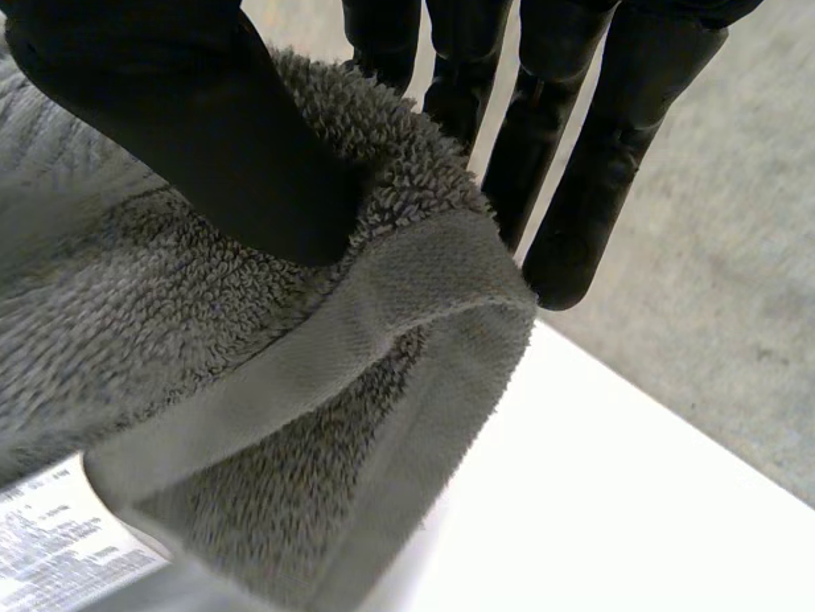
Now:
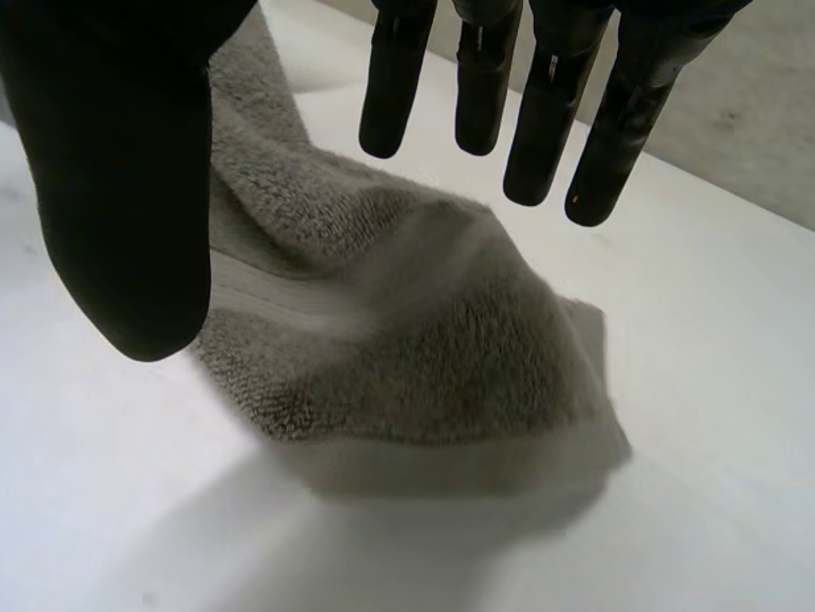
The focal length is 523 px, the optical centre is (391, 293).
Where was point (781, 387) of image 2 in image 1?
out of view
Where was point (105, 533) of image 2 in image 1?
out of view
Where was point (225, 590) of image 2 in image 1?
out of view
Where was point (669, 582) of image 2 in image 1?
out of view
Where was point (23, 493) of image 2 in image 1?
out of view
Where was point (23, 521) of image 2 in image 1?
out of view
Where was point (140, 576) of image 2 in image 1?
out of view
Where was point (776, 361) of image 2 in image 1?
out of view
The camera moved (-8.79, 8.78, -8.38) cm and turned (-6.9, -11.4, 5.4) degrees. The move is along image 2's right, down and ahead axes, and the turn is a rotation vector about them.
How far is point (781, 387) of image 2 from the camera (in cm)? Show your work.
Match in image 1: out of view, so can't triangulate
Estimated depth ≈ 30.8 cm
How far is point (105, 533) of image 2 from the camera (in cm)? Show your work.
Match in image 1: out of view, so can't triangulate
Estimated depth ≈ 16.1 cm
